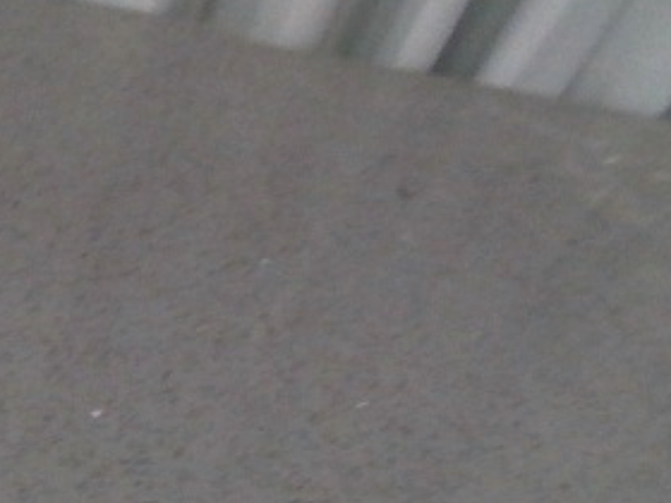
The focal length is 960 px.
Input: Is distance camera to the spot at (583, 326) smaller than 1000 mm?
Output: Yes
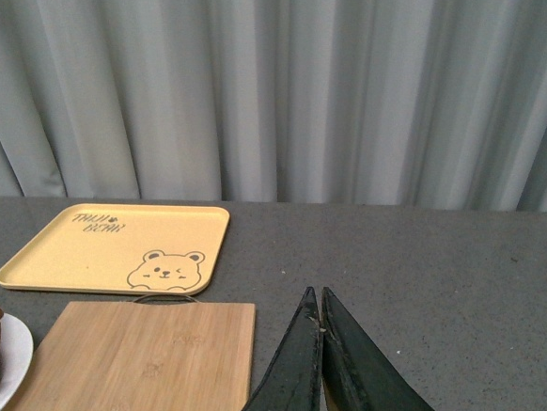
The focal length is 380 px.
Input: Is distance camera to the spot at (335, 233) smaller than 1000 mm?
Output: Yes
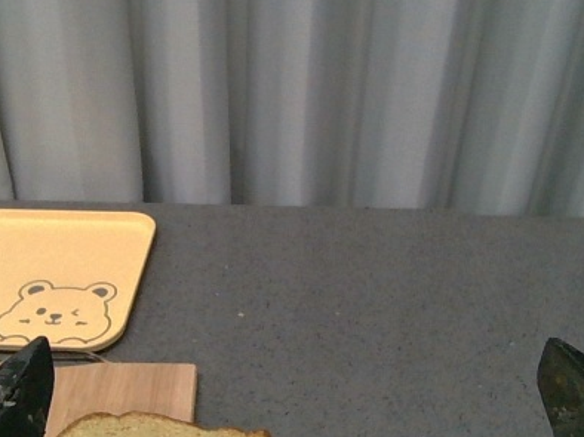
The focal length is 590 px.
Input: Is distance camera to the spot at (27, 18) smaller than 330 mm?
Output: No
